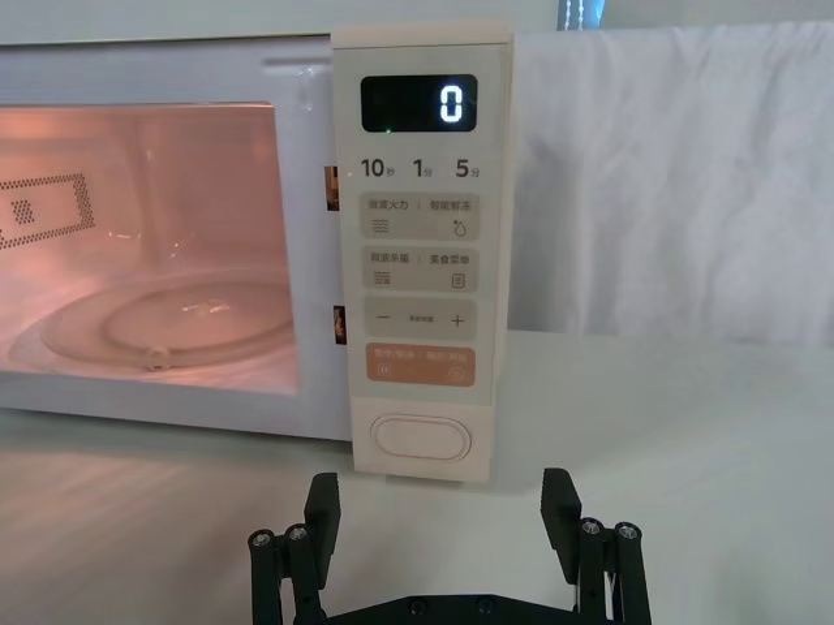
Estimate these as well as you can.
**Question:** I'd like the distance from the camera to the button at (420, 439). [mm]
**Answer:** Around 292 mm.

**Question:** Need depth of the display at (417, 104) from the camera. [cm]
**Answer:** Approximately 23.0 cm.

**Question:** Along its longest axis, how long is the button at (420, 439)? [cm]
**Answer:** About 5.7 cm, I think.

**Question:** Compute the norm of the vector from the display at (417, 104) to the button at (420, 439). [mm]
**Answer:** About 176 mm.

